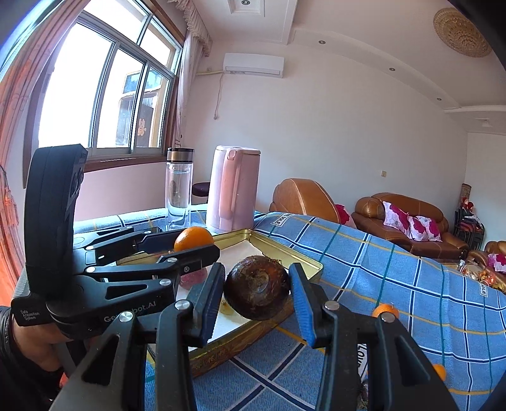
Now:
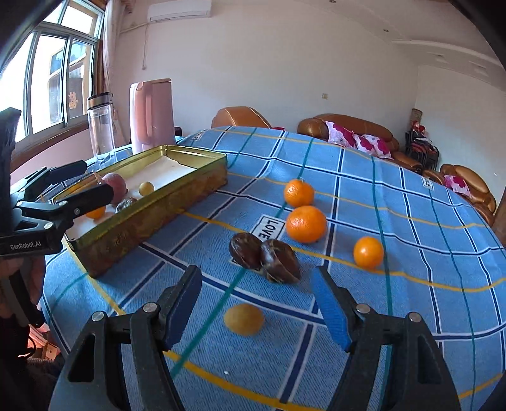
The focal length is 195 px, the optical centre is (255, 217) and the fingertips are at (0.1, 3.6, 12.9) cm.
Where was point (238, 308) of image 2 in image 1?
out of view
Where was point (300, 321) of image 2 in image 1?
out of view
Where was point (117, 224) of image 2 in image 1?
[218, 344]
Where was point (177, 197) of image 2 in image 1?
[280, 314]
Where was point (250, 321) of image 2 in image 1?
out of view
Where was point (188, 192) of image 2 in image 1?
[288, 307]
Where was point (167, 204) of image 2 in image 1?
[267, 322]
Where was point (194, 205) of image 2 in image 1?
[286, 317]
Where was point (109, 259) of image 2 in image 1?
[197, 372]
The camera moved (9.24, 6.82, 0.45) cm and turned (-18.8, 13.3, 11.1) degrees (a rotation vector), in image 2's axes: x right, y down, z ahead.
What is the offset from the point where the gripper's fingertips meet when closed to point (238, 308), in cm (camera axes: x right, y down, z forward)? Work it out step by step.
In image 1: out of view, so can't triangulate
Depth ≈ 13.1 cm
Right of the camera ≈ -1.2 cm
Down from the camera ≈ 6.7 cm
Offset = (right, down, depth) - fingertips = (-1.2, 6.7, 13.1) - (0.1, 3.6, 12.9) = (-1.3, 3.1, 0.2) cm
Is that point where the fingertips would close? no
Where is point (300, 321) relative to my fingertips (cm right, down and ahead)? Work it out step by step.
In image 1: out of view, so can't triangulate
Depth ≈ 14.1 cm
Right of the camera ≈ 3.7 cm
Down from the camera ≈ 8.6 cm
Offset = (right, down, depth) - fingertips = (3.7, 8.6, 14.1) - (0.1, 3.6, 12.9) = (3.6, 5.0, 1.2) cm
Is that point where the fingertips would close? no
